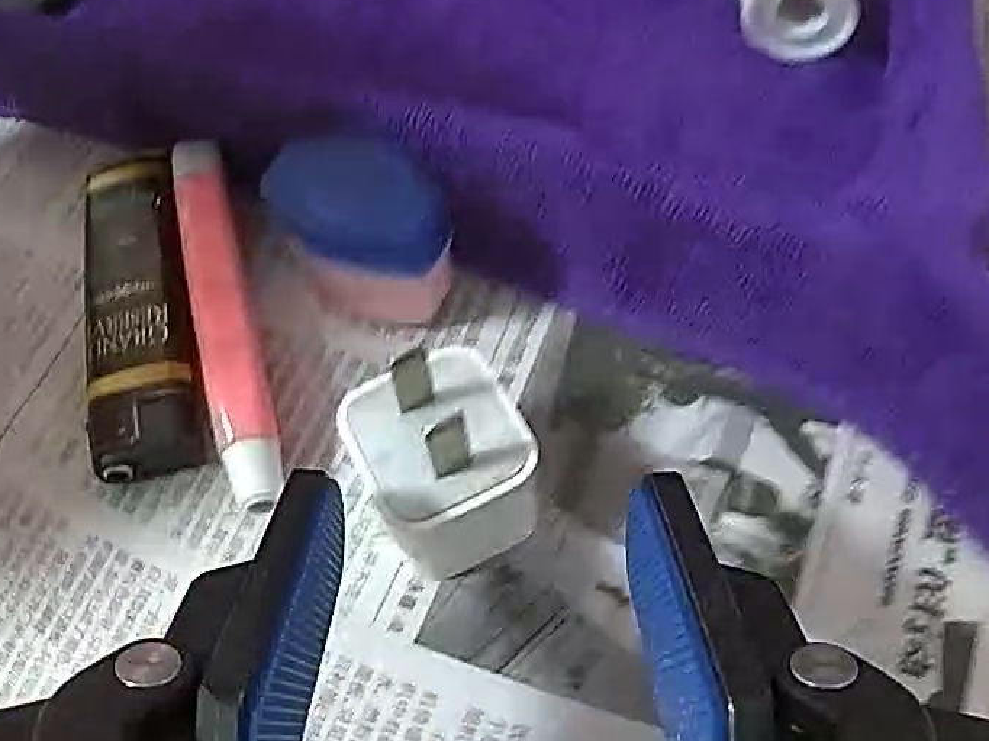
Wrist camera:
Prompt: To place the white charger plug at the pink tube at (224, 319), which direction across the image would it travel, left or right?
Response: left

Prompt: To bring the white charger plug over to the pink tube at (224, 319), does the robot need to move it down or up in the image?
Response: up

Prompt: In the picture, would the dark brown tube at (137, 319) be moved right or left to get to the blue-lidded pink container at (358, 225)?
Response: right

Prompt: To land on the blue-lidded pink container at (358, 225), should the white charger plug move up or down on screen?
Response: up

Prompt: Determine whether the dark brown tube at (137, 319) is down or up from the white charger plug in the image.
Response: up

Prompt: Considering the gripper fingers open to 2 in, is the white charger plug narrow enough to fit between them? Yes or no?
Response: yes

